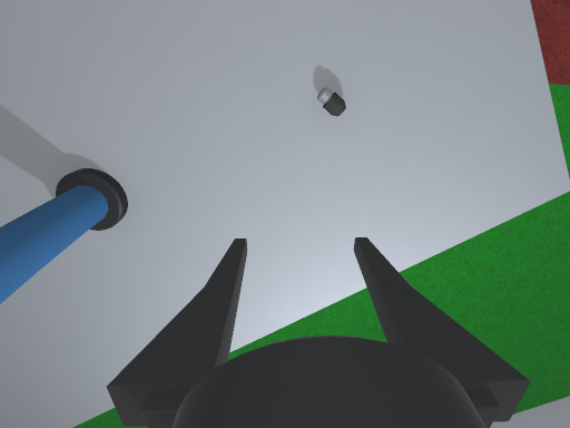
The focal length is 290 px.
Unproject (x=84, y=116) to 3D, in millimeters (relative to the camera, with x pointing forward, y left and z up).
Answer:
(373, 261, 126)

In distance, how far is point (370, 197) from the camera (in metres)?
0.42

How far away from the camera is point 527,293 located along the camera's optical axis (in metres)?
1.52

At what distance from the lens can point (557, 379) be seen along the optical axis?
1.82 metres

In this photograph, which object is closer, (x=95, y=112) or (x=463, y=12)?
(x=463, y=12)

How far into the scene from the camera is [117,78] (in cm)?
35.5

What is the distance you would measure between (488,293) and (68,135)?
1846 mm

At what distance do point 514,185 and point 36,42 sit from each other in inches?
25.64

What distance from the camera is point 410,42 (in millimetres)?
341

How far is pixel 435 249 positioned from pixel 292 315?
0.27 metres

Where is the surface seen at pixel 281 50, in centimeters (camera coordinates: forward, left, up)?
(34.3, 0.5, 19.4)

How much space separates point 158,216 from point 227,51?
9.85 inches

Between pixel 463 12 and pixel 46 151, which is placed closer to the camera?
pixel 463 12

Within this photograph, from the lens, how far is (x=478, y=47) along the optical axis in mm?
343

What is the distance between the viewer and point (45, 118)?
0.37 meters

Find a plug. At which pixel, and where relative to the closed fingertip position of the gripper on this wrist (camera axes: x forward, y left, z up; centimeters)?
[332, 101], offset (17.8, -4.8, 15.2)

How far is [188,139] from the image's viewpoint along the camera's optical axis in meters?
0.39

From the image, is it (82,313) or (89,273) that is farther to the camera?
(82,313)
